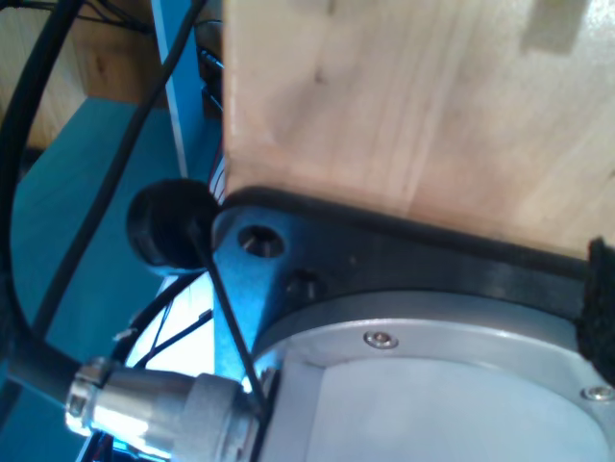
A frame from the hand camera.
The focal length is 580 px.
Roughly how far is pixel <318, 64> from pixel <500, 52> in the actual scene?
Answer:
It comes to 0.031 metres.
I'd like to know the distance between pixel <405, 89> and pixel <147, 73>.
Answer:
~1.069 metres
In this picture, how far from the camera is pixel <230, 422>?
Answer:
Maybe 0.146 metres.
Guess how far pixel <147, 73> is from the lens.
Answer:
1.092 metres or so.
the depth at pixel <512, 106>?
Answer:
0.104 metres or so.
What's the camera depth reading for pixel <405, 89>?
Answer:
That's 0.106 metres.
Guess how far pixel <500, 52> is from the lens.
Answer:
The camera is 0.098 metres from pixel <500, 52>.
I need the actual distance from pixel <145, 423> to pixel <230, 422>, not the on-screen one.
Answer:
I'd say 0.021 metres.
